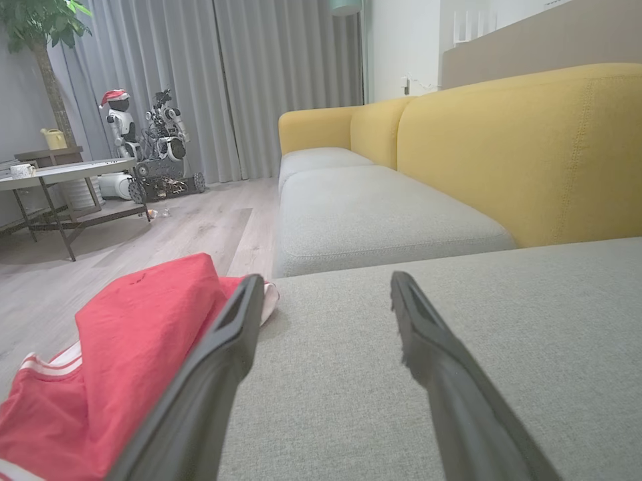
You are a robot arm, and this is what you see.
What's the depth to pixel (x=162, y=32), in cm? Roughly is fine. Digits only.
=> 330
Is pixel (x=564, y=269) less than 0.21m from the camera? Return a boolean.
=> false
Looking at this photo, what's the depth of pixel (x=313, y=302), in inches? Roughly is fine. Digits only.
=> 17
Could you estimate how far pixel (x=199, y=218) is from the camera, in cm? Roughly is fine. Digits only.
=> 236
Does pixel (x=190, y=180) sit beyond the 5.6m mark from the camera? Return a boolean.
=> false
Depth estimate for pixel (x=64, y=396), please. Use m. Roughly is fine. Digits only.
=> 0.24
